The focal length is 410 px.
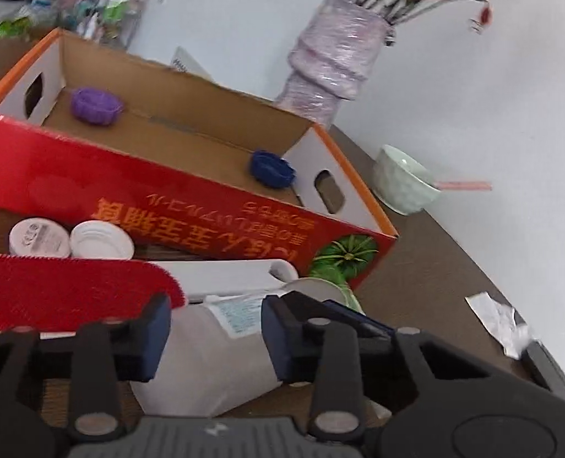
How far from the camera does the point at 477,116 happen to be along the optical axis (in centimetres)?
66.0

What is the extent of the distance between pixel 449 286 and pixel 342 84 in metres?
0.348

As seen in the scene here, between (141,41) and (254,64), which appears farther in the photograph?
(141,41)

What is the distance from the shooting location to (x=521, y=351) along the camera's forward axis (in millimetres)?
470

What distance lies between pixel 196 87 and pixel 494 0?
594 millimetres

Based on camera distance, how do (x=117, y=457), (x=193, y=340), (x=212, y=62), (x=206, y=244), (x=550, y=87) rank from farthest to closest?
(x=212, y=62)
(x=550, y=87)
(x=206, y=244)
(x=193, y=340)
(x=117, y=457)

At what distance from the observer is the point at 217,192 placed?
264 mm

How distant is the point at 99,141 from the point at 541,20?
0.721m

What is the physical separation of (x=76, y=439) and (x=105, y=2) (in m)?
2.038

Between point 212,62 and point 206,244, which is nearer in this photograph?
point 206,244

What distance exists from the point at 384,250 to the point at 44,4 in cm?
278.2

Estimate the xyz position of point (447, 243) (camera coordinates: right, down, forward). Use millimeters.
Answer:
(275, 27, 646)

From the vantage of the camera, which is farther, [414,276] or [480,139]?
[480,139]

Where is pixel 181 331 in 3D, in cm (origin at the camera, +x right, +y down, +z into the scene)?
(-4.2, 4.4, 16.7)

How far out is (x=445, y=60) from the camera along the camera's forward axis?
2.297 ft

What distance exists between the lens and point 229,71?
1238mm

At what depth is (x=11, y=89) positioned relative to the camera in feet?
0.741

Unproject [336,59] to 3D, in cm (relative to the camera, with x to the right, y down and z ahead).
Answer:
(9.0, -26.1, 59.9)

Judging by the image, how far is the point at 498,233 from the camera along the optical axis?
0.635m

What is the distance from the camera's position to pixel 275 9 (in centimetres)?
109.4

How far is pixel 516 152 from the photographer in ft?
1.998

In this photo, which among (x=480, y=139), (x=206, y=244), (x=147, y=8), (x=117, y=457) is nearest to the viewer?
(x=117, y=457)
